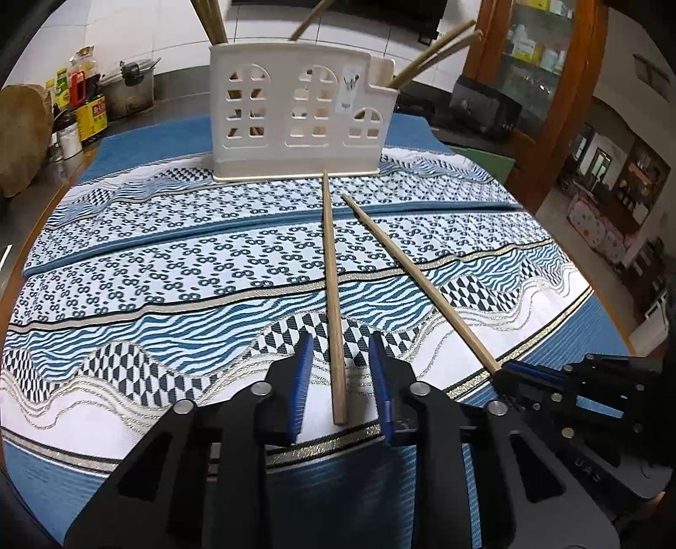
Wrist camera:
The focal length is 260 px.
<question>Is the surface at (132, 254) nearer the camera than the surface at (352, 408), or is it the reverse?</question>
<answer>The surface at (352, 408).</answer>
<question>Does the surface at (343, 214) fall at a range of less than 9.3 cm from the camera?</question>
<answer>Nope.</answer>
<question>Which is the more distant of the surface at (459, 158) and the surface at (222, 175)?</question>
<answer>The surface at (459, 158).</answer>
<question>Let me know the depth of the surface at (560, 319). A rough figure will do.</question>
<answer>19 cm.</answer>
